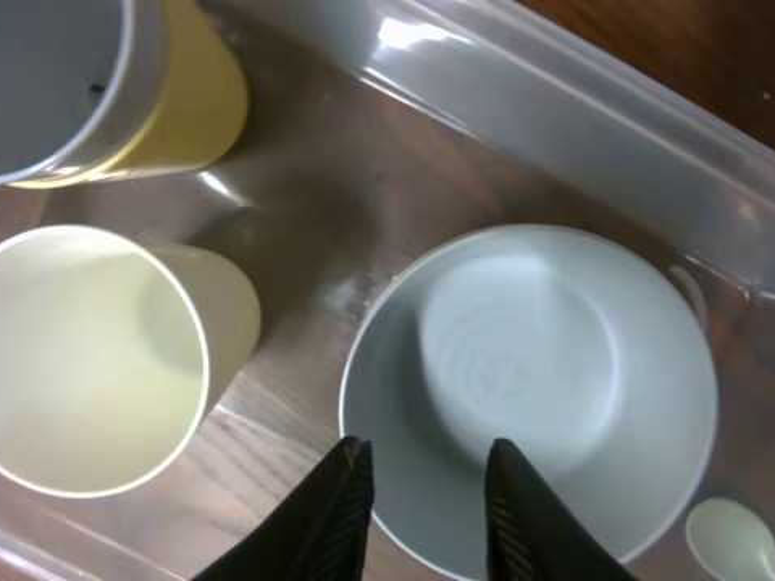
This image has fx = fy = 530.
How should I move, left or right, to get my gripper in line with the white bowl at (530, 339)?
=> From the hand's current position, the white bowl at (530, 339) is to the right.
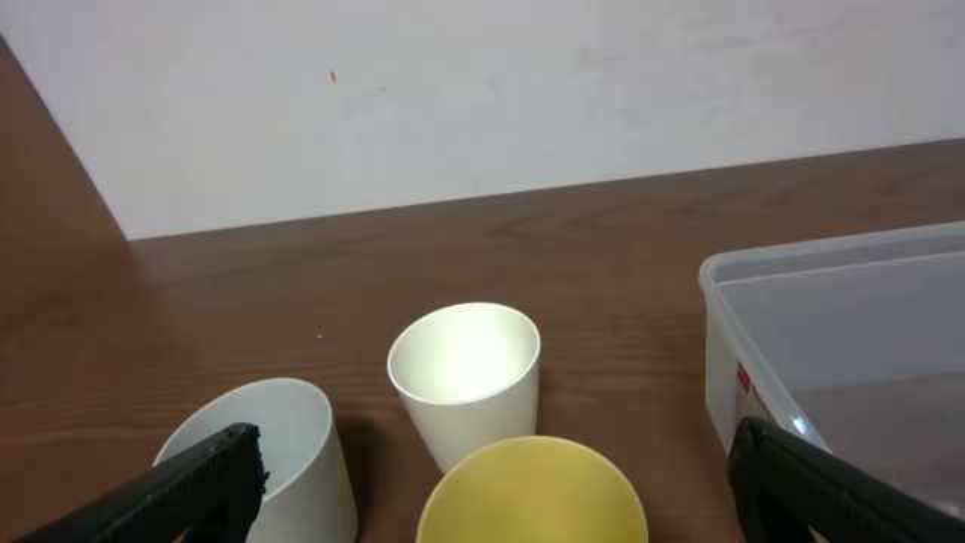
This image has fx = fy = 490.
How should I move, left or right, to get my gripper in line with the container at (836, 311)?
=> From the hand's current position, the container at (836, 311) is to the right.
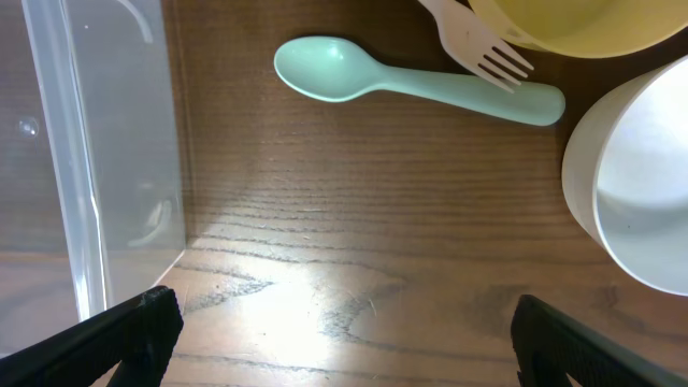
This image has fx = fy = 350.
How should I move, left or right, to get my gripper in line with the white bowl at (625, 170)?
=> From the hand's current position, the white bowl at (625, 170) is to the right.
